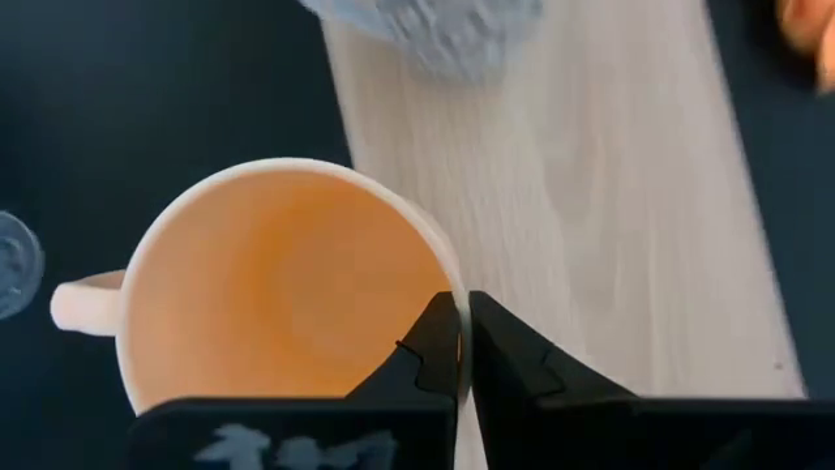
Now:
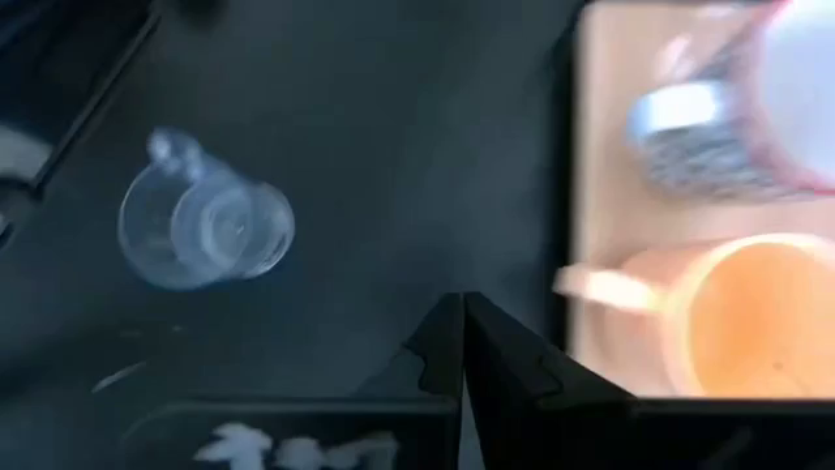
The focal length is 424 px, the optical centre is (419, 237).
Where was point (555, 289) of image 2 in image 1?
hidden
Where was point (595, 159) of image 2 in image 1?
[351, 61]
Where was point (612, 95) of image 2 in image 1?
out of view
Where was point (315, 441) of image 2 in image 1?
on the gripper
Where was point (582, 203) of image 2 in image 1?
[350, 116]
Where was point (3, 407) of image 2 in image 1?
out of view
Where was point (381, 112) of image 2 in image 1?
[124, 82]
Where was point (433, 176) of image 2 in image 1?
[204, 140]
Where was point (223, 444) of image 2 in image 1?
on the gripper
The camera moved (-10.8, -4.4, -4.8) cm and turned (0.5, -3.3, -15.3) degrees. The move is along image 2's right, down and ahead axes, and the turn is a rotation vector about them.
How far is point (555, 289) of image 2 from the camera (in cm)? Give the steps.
In image 1: hidden, so can't triangulate
Estimated depth: about 30.8 cm
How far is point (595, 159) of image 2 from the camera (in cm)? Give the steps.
In image 1: (351, 61)
Lens distortion: small
Without the rotation = (351, 61) rotated by (-0.5, 3.3, 15.3) degrees = (424, 58)
Shift in x = 424 - 595 = -171 px
Pixels from centre = 424 - 419 = 5 px
Depth = (focal length * move right - pixels from centre * move ahead) / shift = (424 * (-10.8) - 5 * (-4.8)) / (-171) = (-4579.2 - (-24)) / (-171) = -4555.2 / (-171) = 26.6 cm
